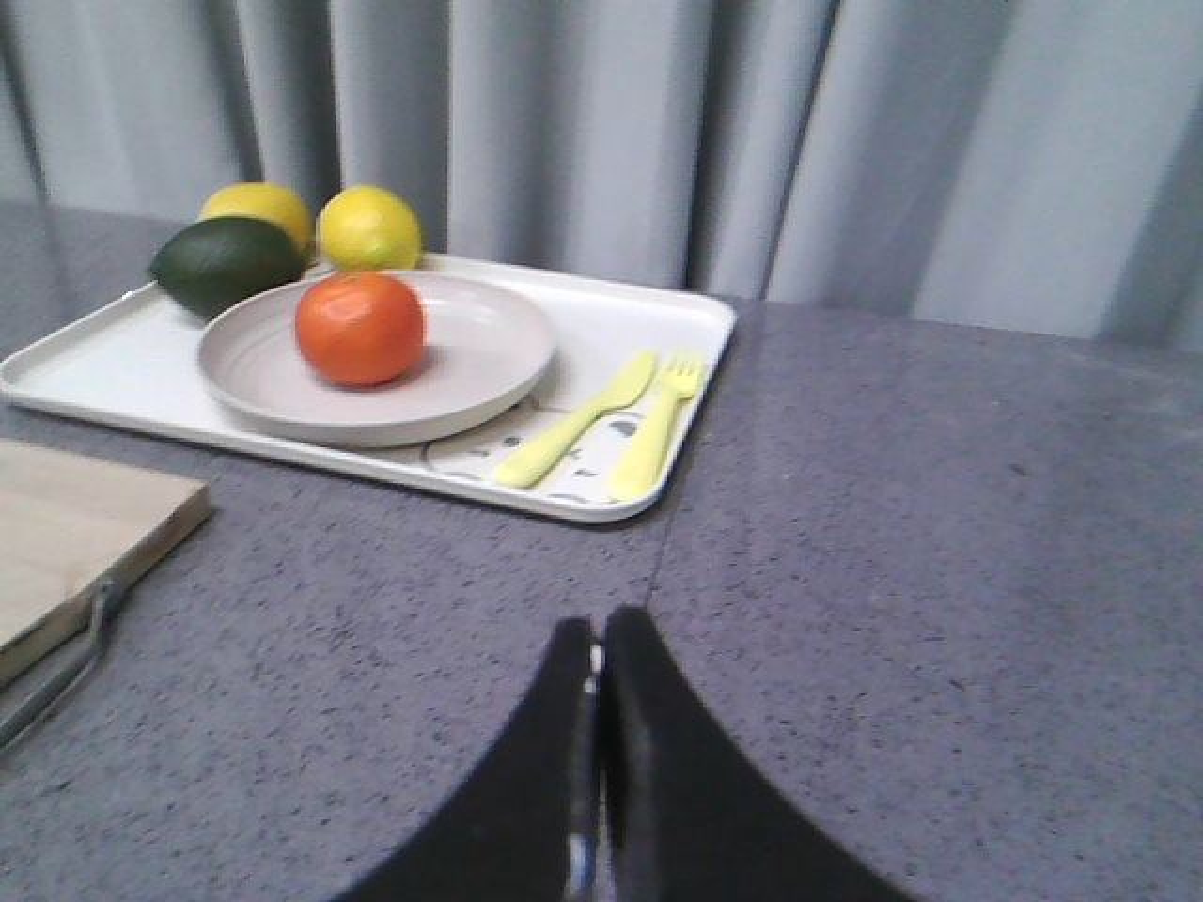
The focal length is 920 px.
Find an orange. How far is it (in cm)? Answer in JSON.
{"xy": [361, 320], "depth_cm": 49.4}
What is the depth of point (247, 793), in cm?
30.1
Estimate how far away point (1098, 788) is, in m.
0.316
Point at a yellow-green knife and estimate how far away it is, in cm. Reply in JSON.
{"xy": [536, 455], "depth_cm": 46.4}
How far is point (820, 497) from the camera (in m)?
0.461
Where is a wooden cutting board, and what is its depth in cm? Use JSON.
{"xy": [85, 521], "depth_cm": 39.4}
